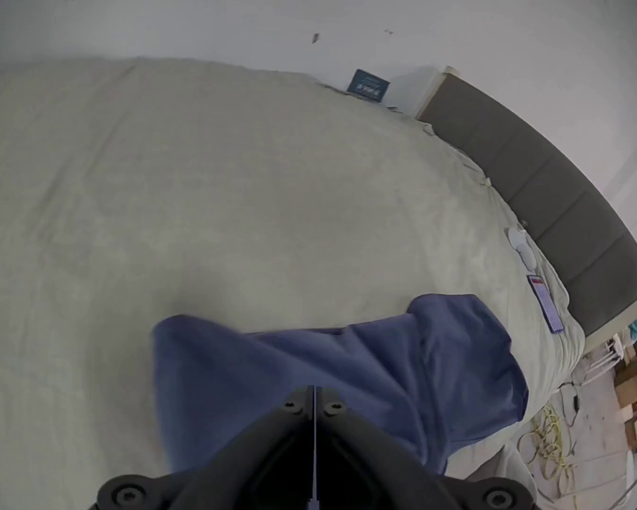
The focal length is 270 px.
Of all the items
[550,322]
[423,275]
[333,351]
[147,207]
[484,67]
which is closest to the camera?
[333,351]

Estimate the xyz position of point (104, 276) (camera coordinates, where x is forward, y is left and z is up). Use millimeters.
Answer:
(182, 185, -15)

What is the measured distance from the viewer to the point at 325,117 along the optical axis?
0.60m

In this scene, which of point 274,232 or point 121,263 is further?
point 274,232

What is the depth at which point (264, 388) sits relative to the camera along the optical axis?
170 mm

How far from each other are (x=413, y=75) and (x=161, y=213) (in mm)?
1265

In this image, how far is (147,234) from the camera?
0.23 meters

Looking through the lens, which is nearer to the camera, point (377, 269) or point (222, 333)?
point (222, 333)

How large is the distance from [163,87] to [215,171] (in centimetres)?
35.0

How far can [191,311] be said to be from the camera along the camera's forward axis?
20.2cm

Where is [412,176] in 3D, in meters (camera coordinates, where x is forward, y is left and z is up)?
(0.555, -0.209, 0.176)

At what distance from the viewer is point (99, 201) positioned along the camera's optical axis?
0.22 metres

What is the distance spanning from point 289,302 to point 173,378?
0.413 ft

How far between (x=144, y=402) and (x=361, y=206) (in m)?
0.36

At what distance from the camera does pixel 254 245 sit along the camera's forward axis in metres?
0.27

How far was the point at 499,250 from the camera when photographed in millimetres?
539

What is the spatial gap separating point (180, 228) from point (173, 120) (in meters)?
0.25

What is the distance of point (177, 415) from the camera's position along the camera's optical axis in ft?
0.46

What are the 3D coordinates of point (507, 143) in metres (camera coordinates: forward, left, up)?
(0.718, -0.643, 0.394)

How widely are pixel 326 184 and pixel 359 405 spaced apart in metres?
0.31

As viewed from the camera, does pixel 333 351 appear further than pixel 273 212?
No

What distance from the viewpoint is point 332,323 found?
252 millimetres

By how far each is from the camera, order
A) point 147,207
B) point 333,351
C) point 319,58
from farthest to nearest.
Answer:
point 319,58 → point 147,207 → point 333,351
